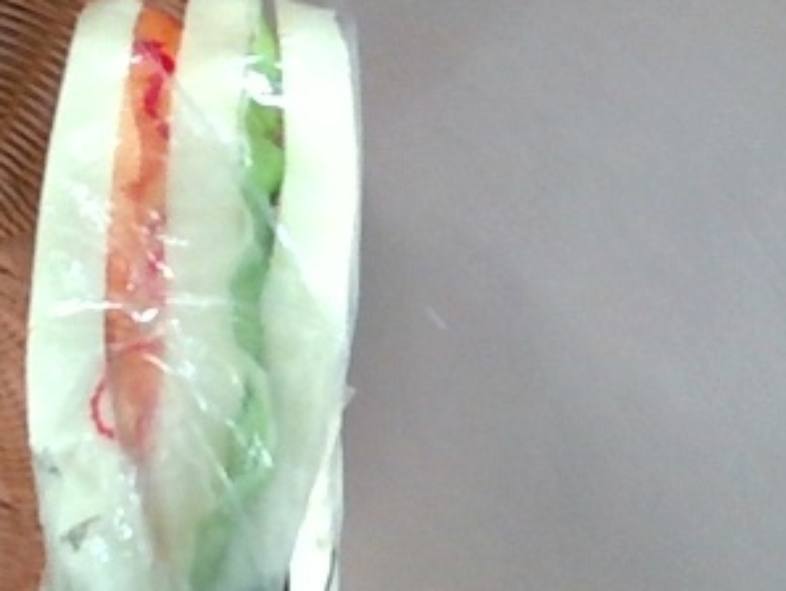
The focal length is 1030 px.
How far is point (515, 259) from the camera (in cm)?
40.0
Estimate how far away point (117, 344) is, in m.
0.127
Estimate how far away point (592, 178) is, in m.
0.390
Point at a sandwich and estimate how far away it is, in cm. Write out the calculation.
Position in the image: (196, 368)
Edge pixels: (27, 411), (335, 438)
Span in the image = √((335 − 27)² + (438 − 411)²) = 309 px
Real span ≈ 3.9 cm
Depth = focal length × real span ÷ span in the image = 1030 × 3.9 ÷ 309 = 13.0 cm
